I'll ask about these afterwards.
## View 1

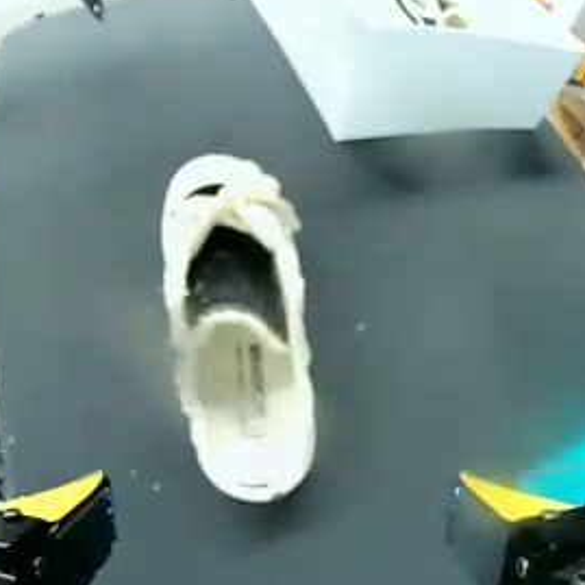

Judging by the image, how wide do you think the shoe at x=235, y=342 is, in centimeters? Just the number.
8
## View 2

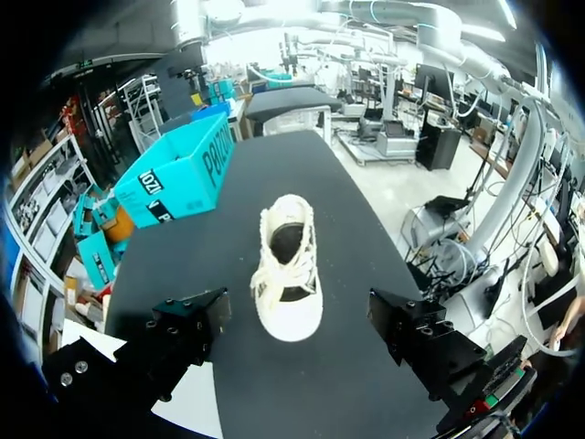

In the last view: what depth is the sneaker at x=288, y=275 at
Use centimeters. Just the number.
24
